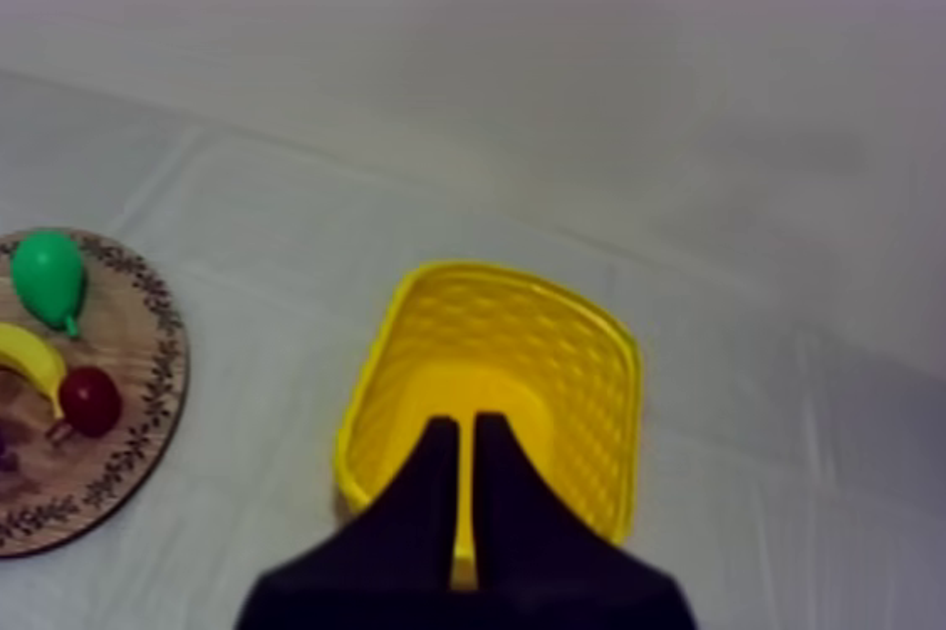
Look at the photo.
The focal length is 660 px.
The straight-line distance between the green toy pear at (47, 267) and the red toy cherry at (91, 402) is 12.4 centimeters.
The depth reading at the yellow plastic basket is 51.1 centimeters.
